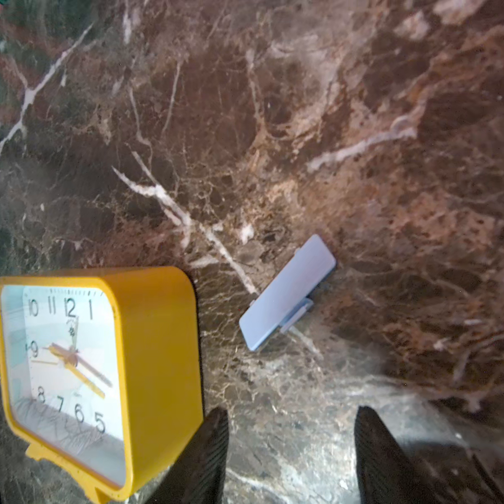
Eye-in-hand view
If the camera image were mistakenly flipped horizontally, would the yellow clock appear to the right or left of the gripper? Answer: right
From the camera's point of view, which way should the gripper move to reach the yellow clock, right or left? Answer: left
